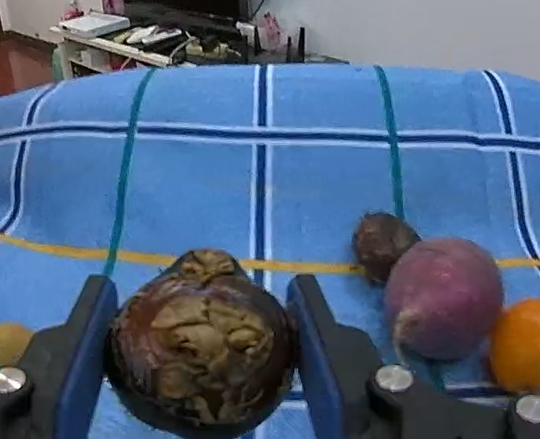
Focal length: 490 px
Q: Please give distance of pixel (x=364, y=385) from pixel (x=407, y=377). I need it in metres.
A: 0.008 metres
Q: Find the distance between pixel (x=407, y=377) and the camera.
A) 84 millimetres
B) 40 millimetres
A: A)
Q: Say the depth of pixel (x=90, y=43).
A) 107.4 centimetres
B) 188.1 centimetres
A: B)
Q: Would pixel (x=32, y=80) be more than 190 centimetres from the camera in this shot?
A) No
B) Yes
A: B)
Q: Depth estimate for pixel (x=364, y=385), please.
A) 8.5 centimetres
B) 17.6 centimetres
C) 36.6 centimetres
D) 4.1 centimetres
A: A)
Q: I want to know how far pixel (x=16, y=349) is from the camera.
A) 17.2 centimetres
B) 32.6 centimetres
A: A)
